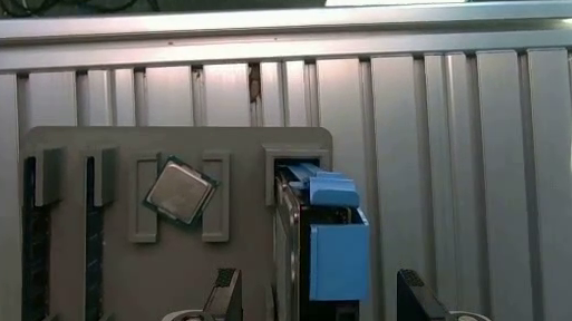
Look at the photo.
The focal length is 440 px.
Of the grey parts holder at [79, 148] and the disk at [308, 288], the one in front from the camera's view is the disk.
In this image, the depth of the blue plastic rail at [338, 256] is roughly 15.3 centimeters.
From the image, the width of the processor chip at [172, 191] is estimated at 3.8 centimeters.
